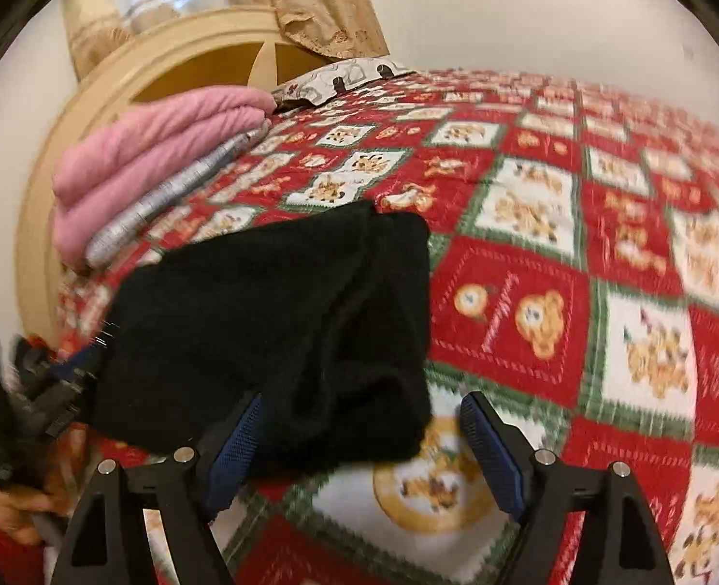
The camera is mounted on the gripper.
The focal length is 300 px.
depth of the point at column 366, row 161 - 0.326 meters
distance between the point at column 563, row 174 and the point at column 366, row 161 - 0.217 meters
the point at column 217, row 212 z distance from camera - 0.342 meters
